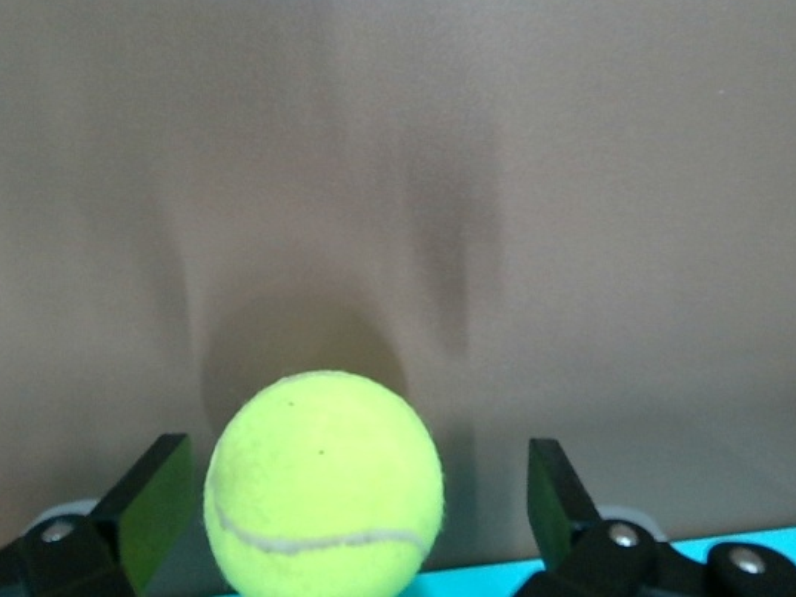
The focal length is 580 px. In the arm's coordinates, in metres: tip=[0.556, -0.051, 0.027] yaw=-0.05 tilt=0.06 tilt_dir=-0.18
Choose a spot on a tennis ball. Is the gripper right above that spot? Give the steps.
Tennis ball: at (323, 485)
Where the gripper would land: (364, 452)
Offset right in the picture ≈ -0.010 m
Offset up in the picture ≈ 0.002 m
Picture right, in the arm's axes = (cos(yaw), sin(yaw)) = (cos(-0.05), sin(-0.05)) = (0.999, -0.050)
Picture up, in the arm's axes = (-sin(yaw), cos(yaw)) = (0.050, 0.999)
Move = offset right × picture right + offset up × picture up = -0.010 × (0.999, -0.050) + 0.002 × (0.050, 0.999) = (-0.010, 0.002) m
New position = tip + move = (0.556, -0.051) + (-0.010, 0.002) = (0.546, -0.049) m
Distance to move = √((-0.010)² + 0.002²) = 0.010 m
Lined up (within 0.02 m)? 0.010 < 0.02, so yes
